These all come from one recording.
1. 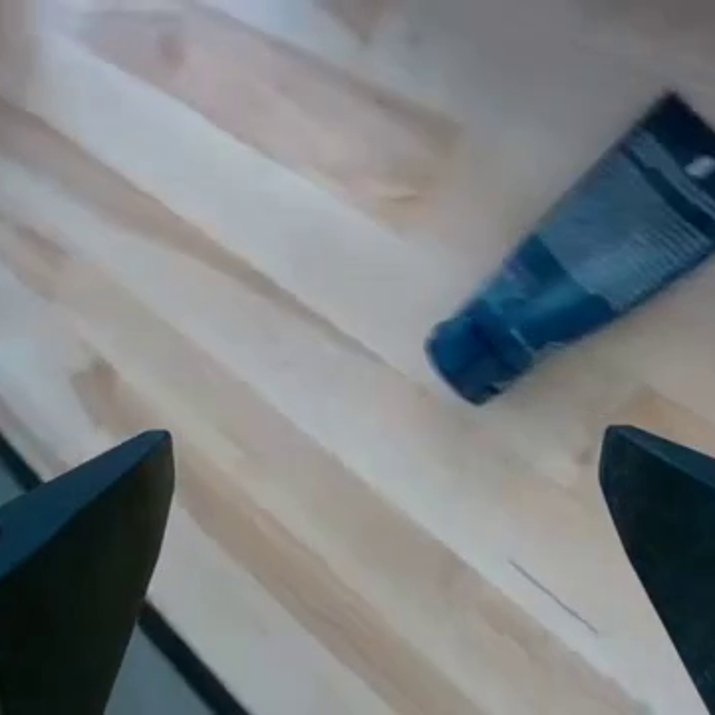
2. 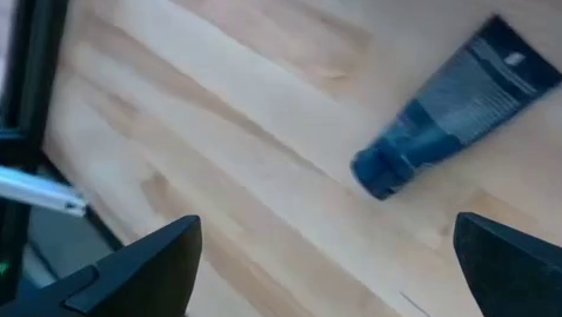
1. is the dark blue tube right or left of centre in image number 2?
right
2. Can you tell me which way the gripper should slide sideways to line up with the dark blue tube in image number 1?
right
